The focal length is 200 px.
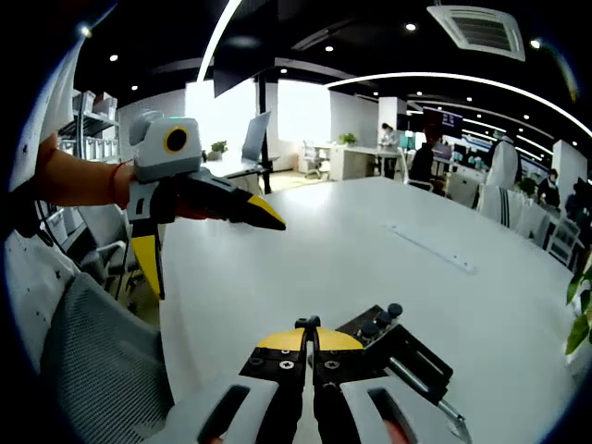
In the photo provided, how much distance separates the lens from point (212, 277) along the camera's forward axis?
344mm

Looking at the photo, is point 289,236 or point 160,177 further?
point 289,236

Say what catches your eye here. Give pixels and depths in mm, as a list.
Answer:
- stopper (308,322): 122 mm

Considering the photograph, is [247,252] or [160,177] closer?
[160,177]

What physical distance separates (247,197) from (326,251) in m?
0.259

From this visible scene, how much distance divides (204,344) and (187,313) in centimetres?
7.5

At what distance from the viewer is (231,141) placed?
3.640m

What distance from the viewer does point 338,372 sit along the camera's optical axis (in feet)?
0.211

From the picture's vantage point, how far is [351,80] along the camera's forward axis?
3669 millimetres

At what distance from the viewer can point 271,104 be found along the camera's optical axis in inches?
152.16

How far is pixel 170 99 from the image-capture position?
2.527 metres

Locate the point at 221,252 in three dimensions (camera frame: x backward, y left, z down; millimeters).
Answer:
(-423, 194, 34)

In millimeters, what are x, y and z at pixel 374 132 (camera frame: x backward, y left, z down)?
(-5701, -2311, -3546)

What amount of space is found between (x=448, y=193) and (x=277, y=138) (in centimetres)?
390.1

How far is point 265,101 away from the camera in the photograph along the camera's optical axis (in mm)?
782

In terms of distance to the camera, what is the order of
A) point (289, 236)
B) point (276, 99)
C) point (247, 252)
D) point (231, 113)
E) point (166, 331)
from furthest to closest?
1. point (276, 99)
2. point (231, 113)
3. point (289, 236)
4. point (247, 252)
5. point (166, 331)

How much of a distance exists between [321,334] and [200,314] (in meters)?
0.253

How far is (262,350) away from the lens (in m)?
0.077
